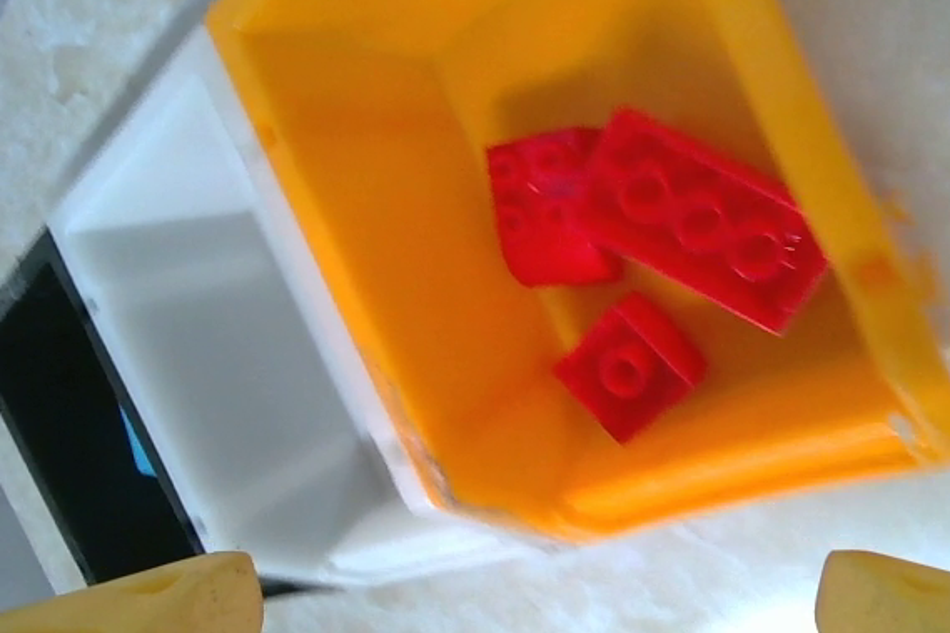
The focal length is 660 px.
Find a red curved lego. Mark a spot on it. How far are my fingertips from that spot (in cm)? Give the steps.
Where the fingertips would meet: at (539, 584), depth ~ 9.3 cm
Red curved lego: at (536, 171), depth ~ 19.0 cm
Forward = object depth - fingertip depth = 19.0 - 9.3 = 9.7 cm
Right of the fingertips ~ 0.0 cm
Down from the fingertips ~ -8.3 cm
Total distance = sqrt(forward**2 + right**2 + down**2) = sqrt(9.7**2 + 0.0**2 + (-8.3)**2) = 12.8 cm
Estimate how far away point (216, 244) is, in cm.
27.5
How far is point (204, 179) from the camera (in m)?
0.234
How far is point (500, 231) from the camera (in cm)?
20.3
